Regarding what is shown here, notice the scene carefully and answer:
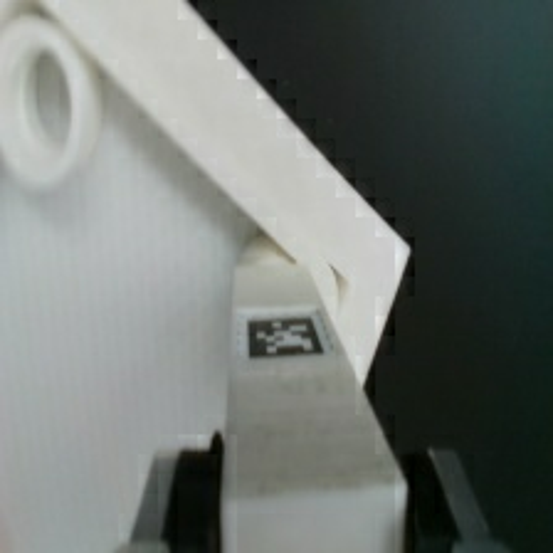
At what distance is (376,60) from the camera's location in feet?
0.608

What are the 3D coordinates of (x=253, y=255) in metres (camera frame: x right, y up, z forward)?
(-0.012, 0.004, 0.174)

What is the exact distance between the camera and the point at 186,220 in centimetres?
18.6

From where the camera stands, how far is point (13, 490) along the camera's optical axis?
0.645 ft

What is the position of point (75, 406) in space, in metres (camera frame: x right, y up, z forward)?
(-0.101, -0.037, 0.194)

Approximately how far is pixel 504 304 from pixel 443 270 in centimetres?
3.9

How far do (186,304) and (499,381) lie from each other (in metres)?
0.173

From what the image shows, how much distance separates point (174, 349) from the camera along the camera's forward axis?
0.195 meters

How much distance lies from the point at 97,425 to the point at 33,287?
0.048m

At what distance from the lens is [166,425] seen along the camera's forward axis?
0.657 feet

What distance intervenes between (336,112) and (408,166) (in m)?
0.040

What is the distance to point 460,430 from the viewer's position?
0.221m

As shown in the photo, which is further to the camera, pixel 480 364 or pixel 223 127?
pixel 480 364

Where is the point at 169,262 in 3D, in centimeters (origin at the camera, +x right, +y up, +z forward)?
(-5.4, 0.3, 18.8)

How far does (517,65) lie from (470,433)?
0.371 feet

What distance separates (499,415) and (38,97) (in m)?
0.251

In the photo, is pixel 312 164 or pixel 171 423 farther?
pixel 171 423

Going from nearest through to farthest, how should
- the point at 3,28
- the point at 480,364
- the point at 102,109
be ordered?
the point at 3,28 < the point at 102,109 < the point at 480,364

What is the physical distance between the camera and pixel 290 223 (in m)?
0.165

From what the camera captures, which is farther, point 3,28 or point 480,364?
point 480,364

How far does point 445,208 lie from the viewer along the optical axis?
200 mm

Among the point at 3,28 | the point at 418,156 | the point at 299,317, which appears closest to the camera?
the point at 299,317

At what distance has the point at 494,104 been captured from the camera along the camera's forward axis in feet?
0.639
